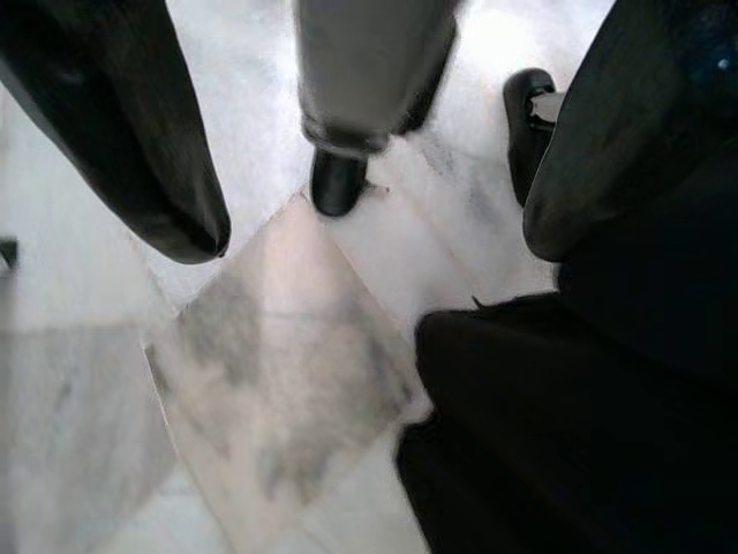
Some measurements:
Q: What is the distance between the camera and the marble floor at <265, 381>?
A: Around 61.9 cm
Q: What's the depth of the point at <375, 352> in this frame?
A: Around 62.8 cm
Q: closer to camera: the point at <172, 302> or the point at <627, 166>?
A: The point at <627, 166>
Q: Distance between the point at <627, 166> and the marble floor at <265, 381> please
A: Around 59.8 cm
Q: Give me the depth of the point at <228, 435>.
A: Around 61.8 cm
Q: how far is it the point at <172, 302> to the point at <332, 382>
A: Around 24.0 cm
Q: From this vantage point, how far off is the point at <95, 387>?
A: Around 60.2 cm
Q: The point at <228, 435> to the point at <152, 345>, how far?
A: Around 15.9 cm
